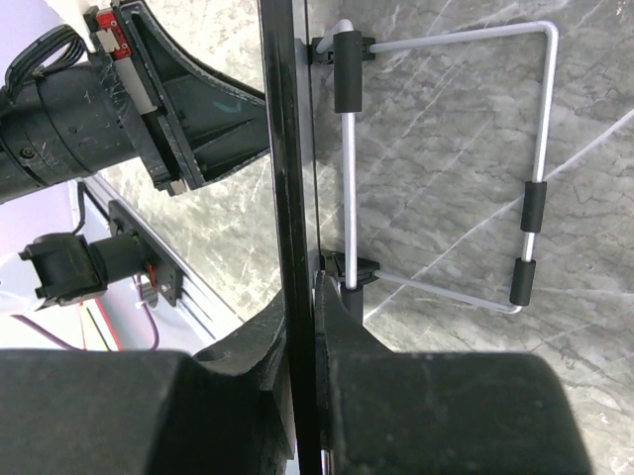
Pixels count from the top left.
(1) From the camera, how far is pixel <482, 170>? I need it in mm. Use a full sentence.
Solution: Pixel <482, 170> lies at roughly 220 mm from the camera.
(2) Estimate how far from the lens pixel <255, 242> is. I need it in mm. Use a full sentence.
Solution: The depth of pixel <255, 242> is 388 mm.
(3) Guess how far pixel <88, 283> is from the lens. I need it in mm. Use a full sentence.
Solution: Looking through the camera, pixel <88, 283> is about 490 mm away.
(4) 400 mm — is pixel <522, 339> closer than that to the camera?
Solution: Yep.
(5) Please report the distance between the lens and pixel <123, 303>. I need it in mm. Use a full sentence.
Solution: The z-distance from the camera to pixel <123, 303> is 707 mm.
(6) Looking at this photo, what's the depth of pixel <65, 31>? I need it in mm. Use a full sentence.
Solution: The estimated depth of pixel <65, 31> from the camera is 178 mm.
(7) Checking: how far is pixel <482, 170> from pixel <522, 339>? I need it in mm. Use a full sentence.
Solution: The vector from pixel <482, 170> to pixel <522, 339> has a length of 104 mm.
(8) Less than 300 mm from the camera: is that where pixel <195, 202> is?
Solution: Nope.
